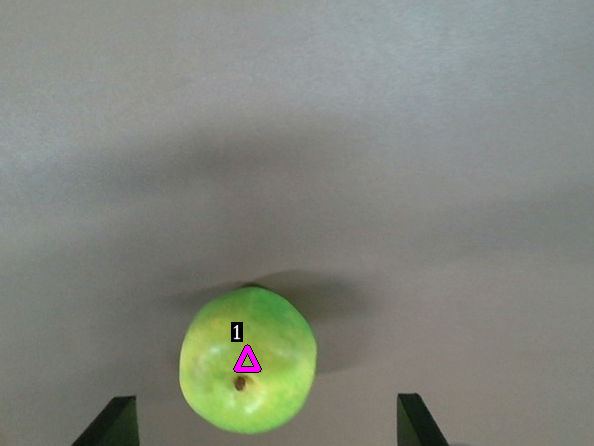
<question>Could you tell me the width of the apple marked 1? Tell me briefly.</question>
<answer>Around 3.0 in across.</answer>
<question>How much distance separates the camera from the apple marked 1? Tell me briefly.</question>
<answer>Close to 9.2 in.</answer>
